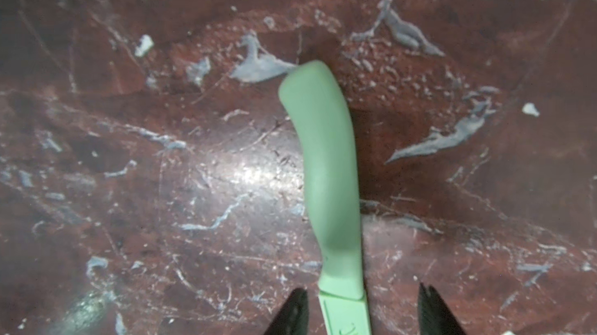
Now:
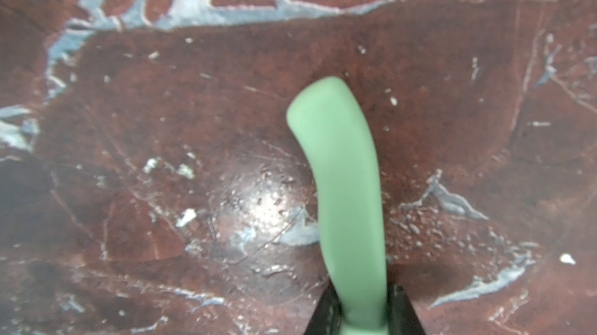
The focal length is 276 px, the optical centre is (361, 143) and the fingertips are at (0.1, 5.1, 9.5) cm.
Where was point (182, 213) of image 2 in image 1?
[140, 40]
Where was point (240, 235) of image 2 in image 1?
[196, 68]
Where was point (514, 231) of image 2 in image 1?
[472, 72]
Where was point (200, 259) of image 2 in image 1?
[161, 95]
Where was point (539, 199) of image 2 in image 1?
[499, 31]
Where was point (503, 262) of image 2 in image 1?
[461, 111]
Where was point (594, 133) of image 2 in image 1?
out of view
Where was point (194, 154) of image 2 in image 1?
out of view
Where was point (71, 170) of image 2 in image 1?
out of view
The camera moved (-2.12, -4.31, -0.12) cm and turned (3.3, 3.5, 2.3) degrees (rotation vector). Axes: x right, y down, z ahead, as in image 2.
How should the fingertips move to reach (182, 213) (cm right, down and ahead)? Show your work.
In image 1: (140, 40)
Lens distortion: small
Corrected for the turn = (140, 40) rotated by (-3.3, -3.5, -2.3) degrees = (112, 62)
Shift in y = 62 - 213 = -151 px
Pixels from centre = 62 - 143 = -81 px
Depth = (focal length * move down - pixels from centre * move ahead) / shift = (276 * (-4.31) - (-81) * (-0.12)) / (-151) = (-1189.56 - 9.72) / (-151) = -1199.28 / (-151) = 7.9 cm
Right of the camera = (x - centre x) * depth / focal length = (182 - 361) * 7.9 / 276 = -5.1 cm
Down from the camera = (y - centre y) * depth / focal length = (213 - 143) * 7.9 / 276 = 2.0 cm
Offset = (right, down, depth) - fingertips = (-5.1, 2.0, 7.9) - (0.1, 5.1, 9.5) = (-5.2, -3.1, -1.6) cm
Would closing now pinch that exact spot? no
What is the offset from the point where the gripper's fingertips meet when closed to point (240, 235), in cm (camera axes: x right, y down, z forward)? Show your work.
In image 1: (196, 68)
Lens distortion: small
Corrected for the turn = (196, 68) rotated by (-3.3, -3.5, -2.3) degrees = (172, 89)
Shift in y = 89 - 235 = -146 px
Pixels from centre = 89 - 143 = -54 px
Depth = (focal length * move down - pixels from centre * move ahead) / shift = (276 * (-4.31) - (-54) * (-0.12)) / (-146) = (-1189.56 - 6.48) / (-146) = -1196.04 / (-146) = 8.2 cm
Right of the camera = (x - centre x) * depth / focal length = (240 - 361) * 8.2 / 276 = -3.6 cm
Down from the camera = (y - centre y) * depth / focal length = (235 - 143) * 8.2 / 276 = 2.7 cm
Offset = (right, down, depth) - fingertips = (-3.6, 2.7, 8.2) - (0.1, 5.1, 9.5) = (-3.7, -2.4, -1.3) cm
Would closing now pinch that exact spot? no
